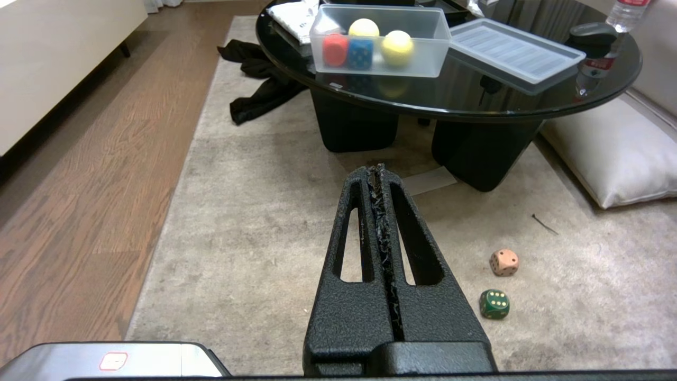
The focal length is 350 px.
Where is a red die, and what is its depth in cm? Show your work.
Position in the image: (335, 49)
Endpoints: (335, 33), (335, 67)
Span in the image = 67 - 33 = 34 px
Actual span ~ 6.1 cm
Distance from the camera = focal length * actual span / span in the image = 350 * 6.1 / 34 = 62.8 cm
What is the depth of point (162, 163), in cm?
111.2
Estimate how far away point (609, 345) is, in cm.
70.5
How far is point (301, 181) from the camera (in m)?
1.049
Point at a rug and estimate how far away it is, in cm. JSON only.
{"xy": [264, 254], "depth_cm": 86.1}
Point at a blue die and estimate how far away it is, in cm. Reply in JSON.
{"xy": [360, 52], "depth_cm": 62.7}
